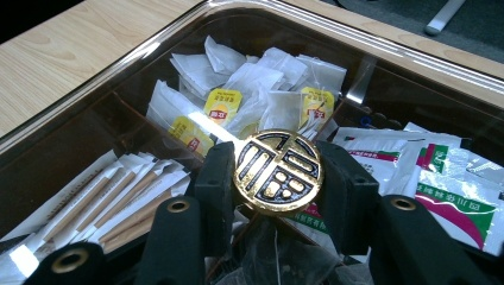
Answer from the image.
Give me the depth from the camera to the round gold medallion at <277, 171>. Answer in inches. 3.6in.
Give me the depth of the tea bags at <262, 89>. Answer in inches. 6.7in.
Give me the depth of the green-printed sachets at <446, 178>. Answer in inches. 5.6in.
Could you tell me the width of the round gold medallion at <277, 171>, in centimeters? 3.0cm.
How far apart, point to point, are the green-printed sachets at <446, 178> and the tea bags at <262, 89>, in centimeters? 11.9cm.
